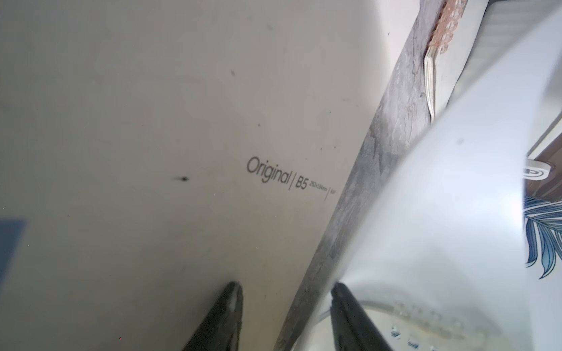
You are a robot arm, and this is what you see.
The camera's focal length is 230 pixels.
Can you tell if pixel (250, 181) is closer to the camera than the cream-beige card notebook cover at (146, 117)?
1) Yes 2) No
2
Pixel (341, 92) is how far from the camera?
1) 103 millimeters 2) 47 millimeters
1
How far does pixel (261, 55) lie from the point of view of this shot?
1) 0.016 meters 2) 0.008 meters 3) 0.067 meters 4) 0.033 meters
3
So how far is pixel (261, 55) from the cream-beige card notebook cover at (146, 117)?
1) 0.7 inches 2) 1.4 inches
2
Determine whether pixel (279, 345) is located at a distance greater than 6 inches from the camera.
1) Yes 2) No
2
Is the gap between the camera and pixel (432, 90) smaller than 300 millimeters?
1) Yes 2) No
1
